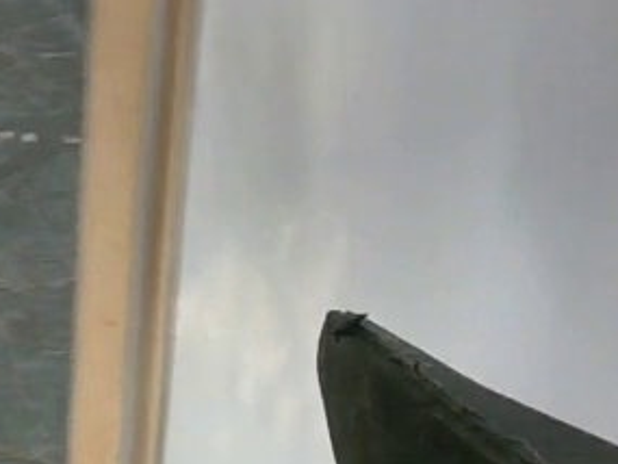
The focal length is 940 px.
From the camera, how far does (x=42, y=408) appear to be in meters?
0.270

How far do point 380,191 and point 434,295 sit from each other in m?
0.027

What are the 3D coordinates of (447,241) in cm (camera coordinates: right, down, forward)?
(3.0, 0.2, 22.4)

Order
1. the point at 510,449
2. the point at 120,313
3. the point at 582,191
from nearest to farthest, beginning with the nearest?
the point at 510,449 < the point at 582,191 < the point at 120,313

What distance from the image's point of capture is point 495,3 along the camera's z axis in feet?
0.687

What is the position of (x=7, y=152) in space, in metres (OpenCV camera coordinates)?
(-0.084, -0.022, 0.253)

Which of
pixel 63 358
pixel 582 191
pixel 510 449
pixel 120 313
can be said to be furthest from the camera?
pixel 63 358

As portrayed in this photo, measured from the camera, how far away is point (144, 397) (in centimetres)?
25.4

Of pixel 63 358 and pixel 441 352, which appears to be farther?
pixel 63 358

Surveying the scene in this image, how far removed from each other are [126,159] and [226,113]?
0.088ft

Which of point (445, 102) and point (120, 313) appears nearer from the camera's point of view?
point (445, 102)

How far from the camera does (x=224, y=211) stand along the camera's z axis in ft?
0.780

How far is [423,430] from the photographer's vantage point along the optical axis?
11.0cm

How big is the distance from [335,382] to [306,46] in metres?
0.100

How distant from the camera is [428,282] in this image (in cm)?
22.7

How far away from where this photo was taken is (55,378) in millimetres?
266

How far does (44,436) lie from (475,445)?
0.203 m

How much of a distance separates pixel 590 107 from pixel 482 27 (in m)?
0.027

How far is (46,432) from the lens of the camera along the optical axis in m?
0.272

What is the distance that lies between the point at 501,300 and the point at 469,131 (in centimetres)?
3.8

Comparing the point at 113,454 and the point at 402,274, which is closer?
the point at 402,274

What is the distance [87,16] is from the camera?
0.236m

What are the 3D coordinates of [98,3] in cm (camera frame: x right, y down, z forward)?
(-4.9, -5.4, 21.7)
